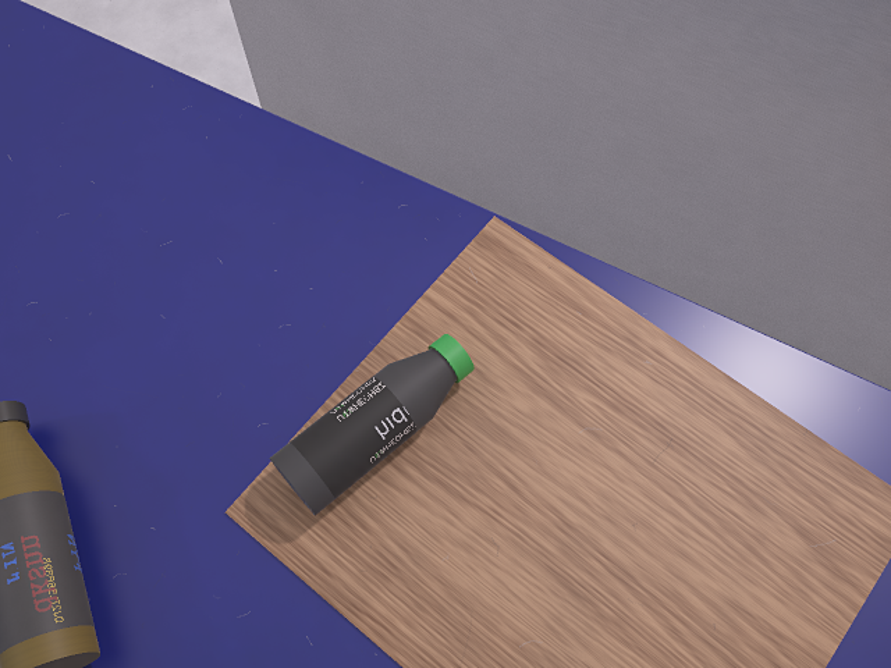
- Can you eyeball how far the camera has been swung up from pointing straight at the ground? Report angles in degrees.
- Around 24 deg
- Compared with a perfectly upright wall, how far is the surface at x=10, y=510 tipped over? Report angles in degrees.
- Around 81 deg
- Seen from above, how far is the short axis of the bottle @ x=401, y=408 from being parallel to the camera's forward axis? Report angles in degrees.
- Around 41 deg
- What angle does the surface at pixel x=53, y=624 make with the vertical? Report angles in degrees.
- Around 59 deg
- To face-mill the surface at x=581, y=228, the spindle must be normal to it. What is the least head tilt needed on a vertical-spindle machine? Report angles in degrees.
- Around 90 deg
